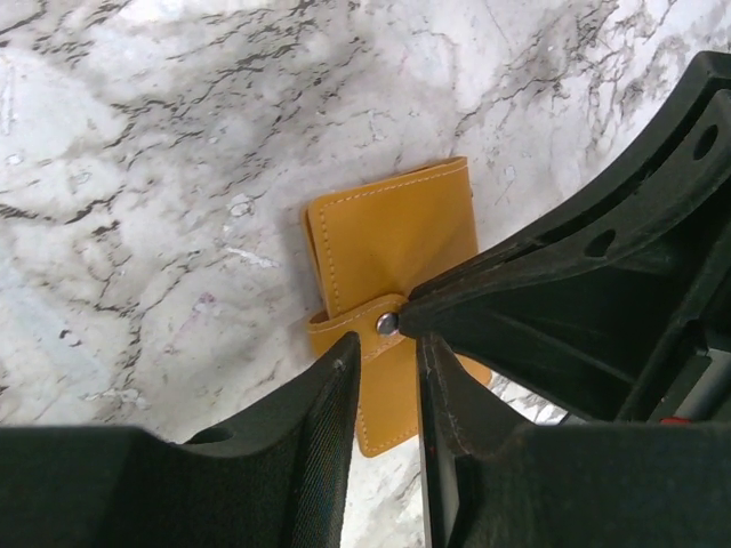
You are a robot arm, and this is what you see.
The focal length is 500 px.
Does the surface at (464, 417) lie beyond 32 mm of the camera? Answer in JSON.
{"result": true}

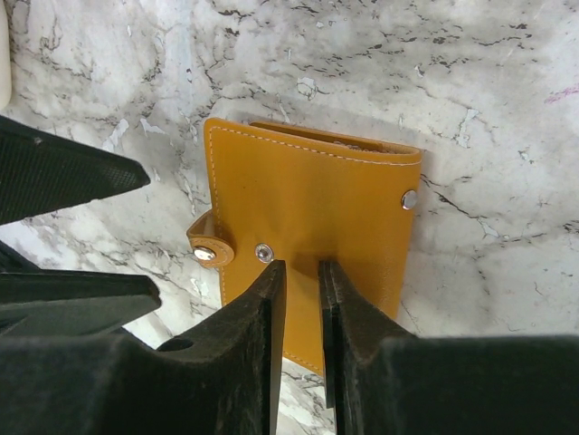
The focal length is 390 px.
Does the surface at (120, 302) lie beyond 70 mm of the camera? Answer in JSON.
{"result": true}

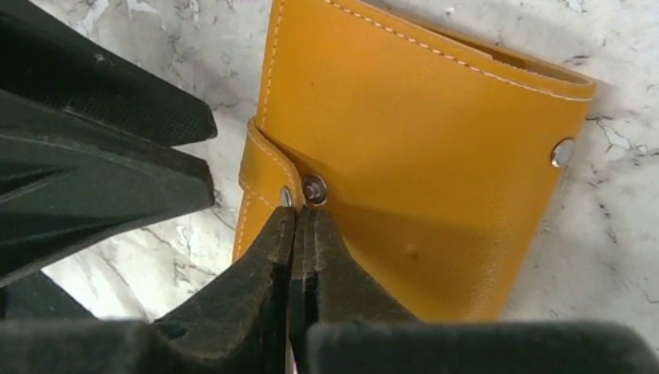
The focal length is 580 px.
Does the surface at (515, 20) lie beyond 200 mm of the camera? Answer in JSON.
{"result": false}

